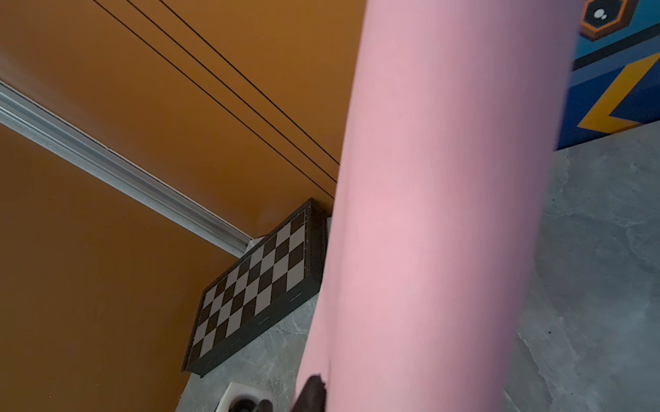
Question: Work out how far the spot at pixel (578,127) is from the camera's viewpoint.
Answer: About 32.9 centimeters.

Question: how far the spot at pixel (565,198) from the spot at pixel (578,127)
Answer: About 7.9 centimeters apart.

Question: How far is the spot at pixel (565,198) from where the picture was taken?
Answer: That's 30.6 centimeters.

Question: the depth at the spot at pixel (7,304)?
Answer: Approximately 58.8 centimeters.

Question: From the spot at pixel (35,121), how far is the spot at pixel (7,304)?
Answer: Around 27.9 centimeters, point to point.

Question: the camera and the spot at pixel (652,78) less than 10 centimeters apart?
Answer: nope

